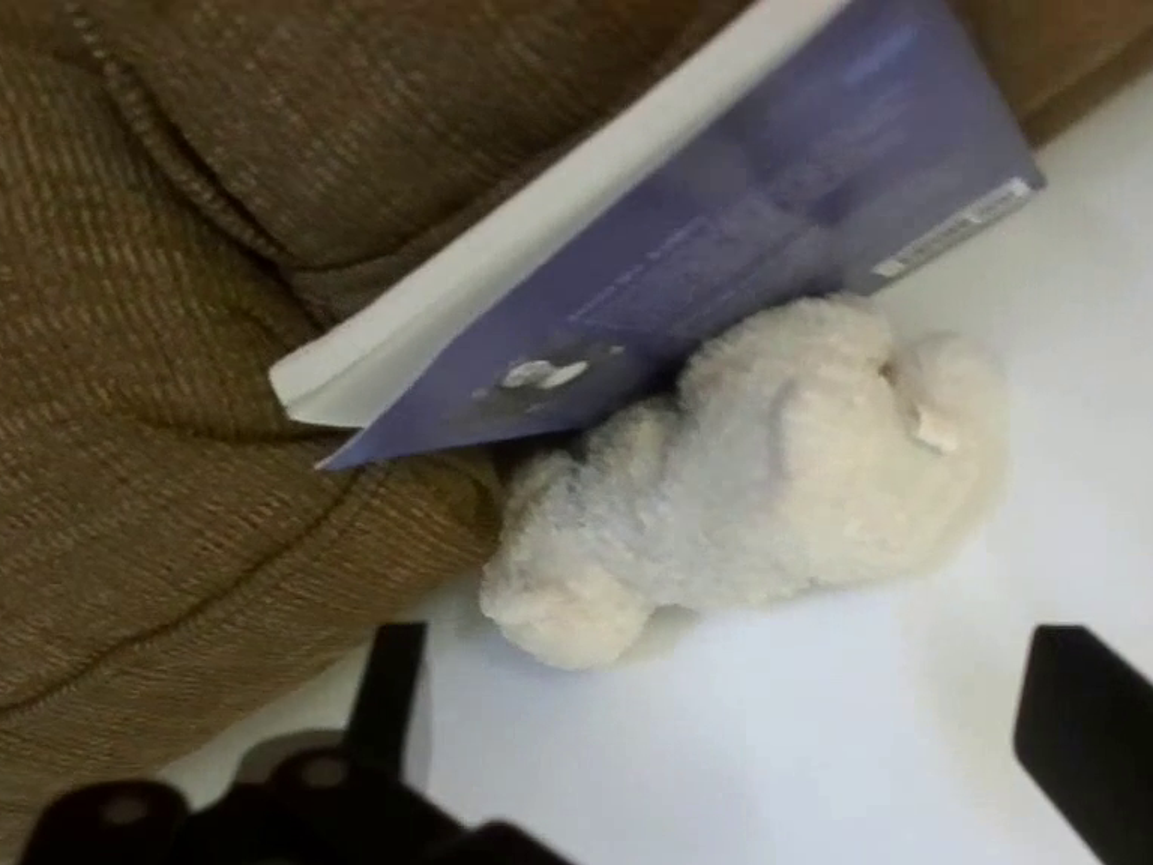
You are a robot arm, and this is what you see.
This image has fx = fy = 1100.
narrower than 0.03m, the white plush toy located at <746, 466>? (Y/N) Answer: N
Distance of the book located at <746, 226> from the lens? Use a full sentence. Answer: The scene depth at the book located at <746, 226> is 0.259m.
The white plush toy located at <746, 466>: how long? Use a full sentence. Answer: In real life, the white plush toy located at <746, 466> is about 0.169m long.
How far into the scene is the white plush toy located at <746, 466>, counting from the camera? Use a full sentence. Answer: Along the camera's viewing axis, the white plush toy located at <746, 466> is 0.313m out.
how far the book located at <746, 226> from the white plush toy located at <746, 466>
Use a full sentence. Answer: The book located at <746, 226> and the white plush toy located at <746, 466> are 0.076m apart.
